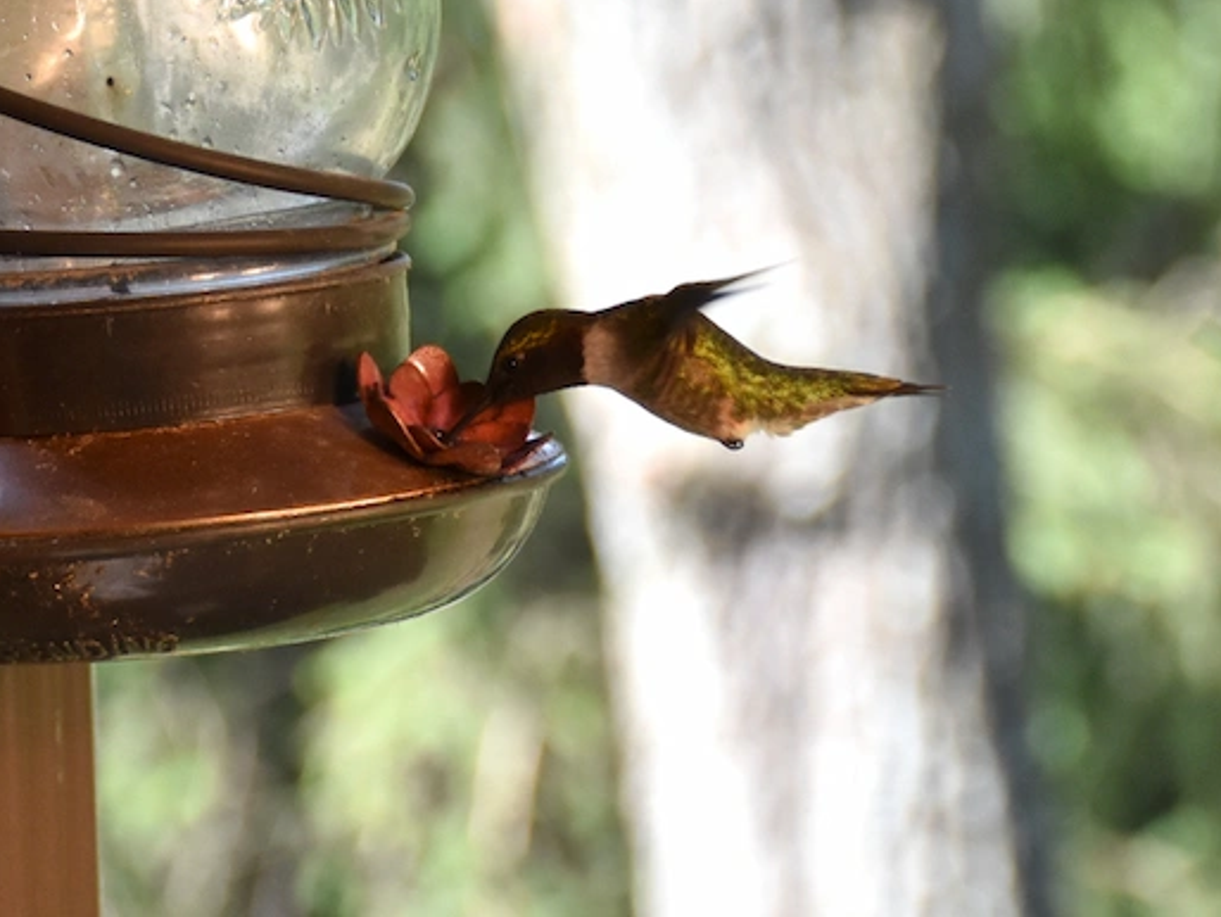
The true length of the red plastic flower at (445, 416), not its pixel size, is 3.1 cm.
The hummingbird measures 2.3 cm across.
Seen from the camera, the red plastic flower at (445, 416) lies at a depth of 48.3 cm.
